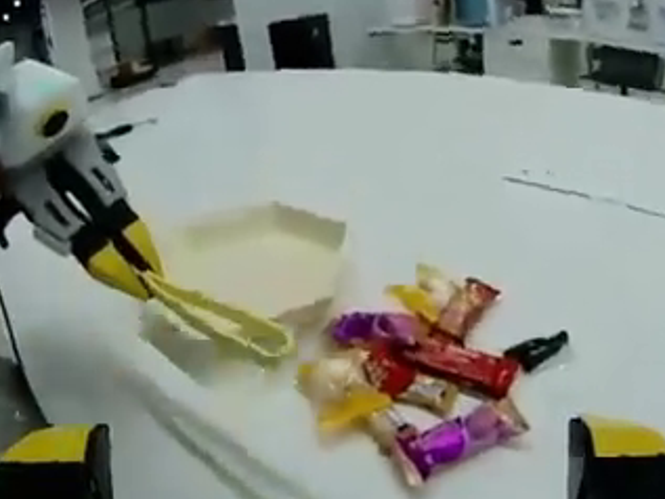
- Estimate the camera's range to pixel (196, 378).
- 34.4 cm
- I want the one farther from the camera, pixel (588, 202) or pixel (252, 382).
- pixel (588, 202)
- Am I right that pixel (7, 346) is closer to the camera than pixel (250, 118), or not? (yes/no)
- yes
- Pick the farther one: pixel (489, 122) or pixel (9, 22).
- pixel (9, 22)
